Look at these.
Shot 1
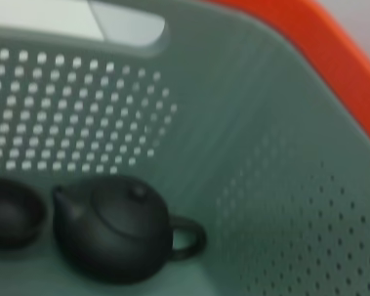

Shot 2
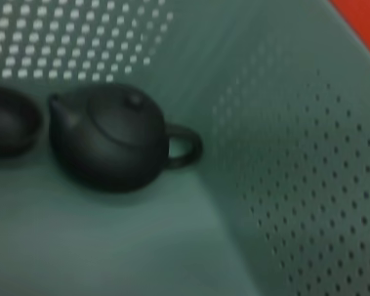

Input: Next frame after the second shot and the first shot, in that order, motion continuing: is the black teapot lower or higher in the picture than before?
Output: lower
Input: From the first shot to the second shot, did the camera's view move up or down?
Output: down
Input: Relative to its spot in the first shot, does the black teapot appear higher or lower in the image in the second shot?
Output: higher
